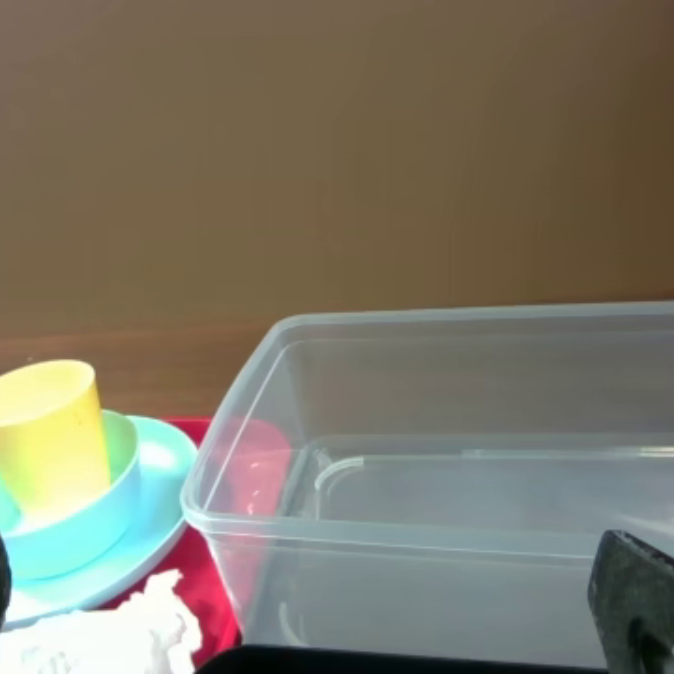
1. Which side edge, left or right, would the blue plate seen at (x=66, y=592) leave the frame through if it took the shortest horizontal path out?
Left.
2. Which side of the blue plate seen at (x=66, y=592) do I nudge, right or left, so it ends up farther from the middle of the image?
Right.
